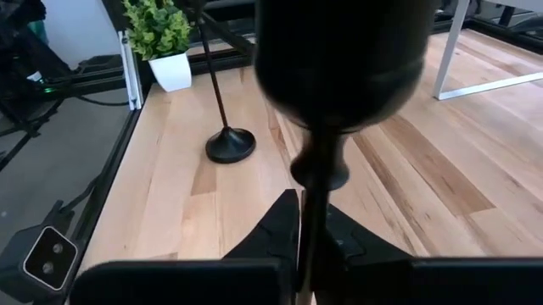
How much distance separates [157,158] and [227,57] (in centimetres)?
31.9

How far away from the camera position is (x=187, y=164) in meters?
0.379

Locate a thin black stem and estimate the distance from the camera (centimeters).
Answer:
(313,212), 7.6 centimeters

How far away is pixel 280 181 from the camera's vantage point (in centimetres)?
33.2

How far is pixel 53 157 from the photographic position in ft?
1.458

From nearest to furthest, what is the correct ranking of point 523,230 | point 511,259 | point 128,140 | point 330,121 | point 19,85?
point 511,259 → point 330,121 → point 523,230 → point 128,140 → point 19,85

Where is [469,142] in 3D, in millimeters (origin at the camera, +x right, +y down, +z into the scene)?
(243, -13, 345)

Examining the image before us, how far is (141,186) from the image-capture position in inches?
14.08

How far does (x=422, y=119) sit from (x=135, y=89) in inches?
20.52

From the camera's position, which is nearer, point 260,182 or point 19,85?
point 260,182

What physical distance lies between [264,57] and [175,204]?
0.299m

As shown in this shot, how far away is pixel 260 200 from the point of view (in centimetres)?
31.3

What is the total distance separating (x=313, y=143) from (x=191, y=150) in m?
0.361

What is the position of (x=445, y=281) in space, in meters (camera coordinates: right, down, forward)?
(0.022, 0.017, 0.036)

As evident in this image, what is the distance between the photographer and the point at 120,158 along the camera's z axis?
415 millimetres

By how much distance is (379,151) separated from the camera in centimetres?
35.2

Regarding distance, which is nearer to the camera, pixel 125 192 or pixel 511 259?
pixel 511 259

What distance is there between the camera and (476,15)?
644 millimetres
